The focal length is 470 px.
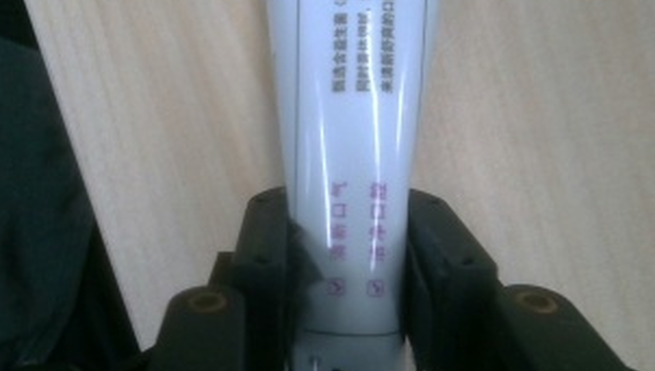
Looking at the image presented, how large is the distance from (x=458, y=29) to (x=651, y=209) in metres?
0.068

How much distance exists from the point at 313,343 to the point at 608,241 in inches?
3.46

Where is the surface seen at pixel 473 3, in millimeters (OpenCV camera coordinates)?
(36, -45, 120)

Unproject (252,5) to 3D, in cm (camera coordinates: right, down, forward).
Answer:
(-1.9, -4.5, 11.7)

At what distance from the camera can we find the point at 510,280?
125mm

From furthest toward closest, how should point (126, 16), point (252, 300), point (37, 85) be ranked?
point (37, 85) → point (126, 16) → point (252, 300)

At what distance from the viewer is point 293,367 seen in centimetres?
8.3

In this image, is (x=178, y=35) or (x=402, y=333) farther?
(x=178, y=35)

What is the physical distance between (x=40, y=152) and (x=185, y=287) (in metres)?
0.124

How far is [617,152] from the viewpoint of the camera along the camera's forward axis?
12.4cm

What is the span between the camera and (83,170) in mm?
116

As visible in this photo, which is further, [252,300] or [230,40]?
[230,40]

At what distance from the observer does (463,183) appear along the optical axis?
0.402ft

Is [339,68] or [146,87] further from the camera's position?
[146,87]

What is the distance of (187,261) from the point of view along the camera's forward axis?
11.9cm

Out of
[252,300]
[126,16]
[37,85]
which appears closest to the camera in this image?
[252,300]

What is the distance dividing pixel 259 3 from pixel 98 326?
0.533ft

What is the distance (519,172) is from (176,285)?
92mm

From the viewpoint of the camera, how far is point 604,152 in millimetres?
124

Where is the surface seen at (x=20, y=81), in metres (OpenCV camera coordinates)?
(-0.133, -0.045, 0.195)

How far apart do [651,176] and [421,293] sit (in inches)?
3.32

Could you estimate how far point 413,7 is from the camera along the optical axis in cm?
8.0

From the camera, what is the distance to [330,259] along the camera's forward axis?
3.20 inches
